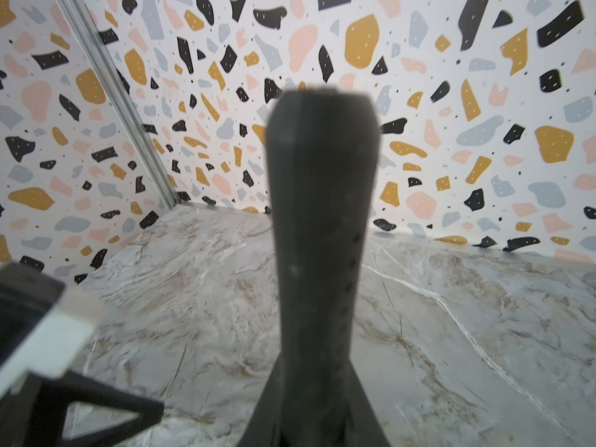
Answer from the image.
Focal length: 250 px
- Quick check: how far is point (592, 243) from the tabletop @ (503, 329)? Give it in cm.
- approximately 24.2cm
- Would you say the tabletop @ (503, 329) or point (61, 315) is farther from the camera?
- the tabletop @ (503, 329)
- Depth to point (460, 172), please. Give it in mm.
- approximately 428mm
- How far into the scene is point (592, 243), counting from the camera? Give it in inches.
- approximately 15.7in
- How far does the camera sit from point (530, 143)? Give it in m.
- approximately 0.363m
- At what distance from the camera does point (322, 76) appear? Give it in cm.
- approximately 43.5cm
